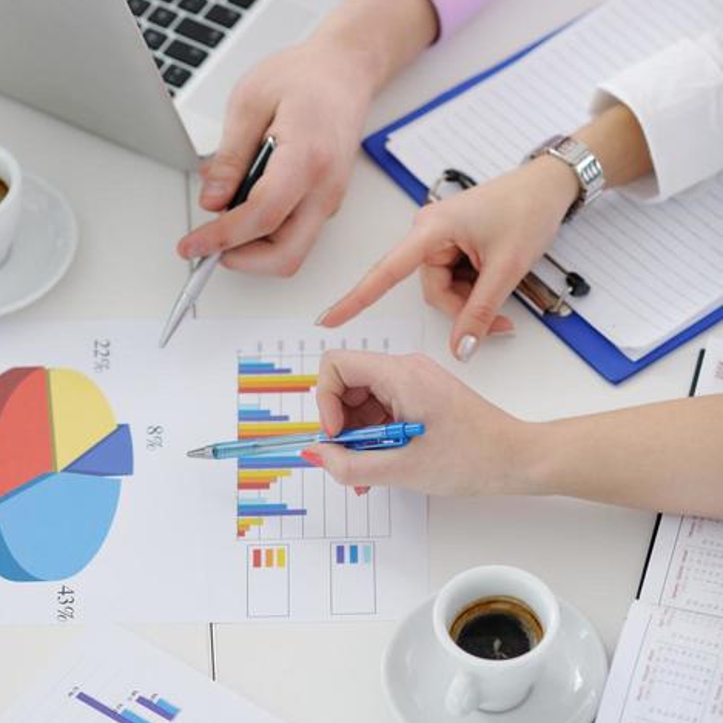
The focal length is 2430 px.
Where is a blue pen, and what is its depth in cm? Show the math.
Location: (299, 441)
Edge pixels: (188, 453), (423, 432)
Span in pixels = √((423 − 188)² + (453 − 432)²) = 236 px
Actual span ≈ 12.0 cm
Distance = focal length × actual span ÷ span in pixels = 2430 × 12.0 ÷ 236 = 123.6 cm
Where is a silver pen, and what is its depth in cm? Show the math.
Location: (213, 259)
Edge pixels: (161, 344), (272, 136)
Span in pixels = √((272 − 161)² + (344 − 136)²) = 236 px
Actual span ≈ 12.8 cm
Distance = focal length × actual span ÷ span in pixels = 2430 × 12.8 ÷ 236 = 131.8 cm
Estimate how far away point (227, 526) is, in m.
1.26
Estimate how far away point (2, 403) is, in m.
1.31
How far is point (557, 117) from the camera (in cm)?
137.1
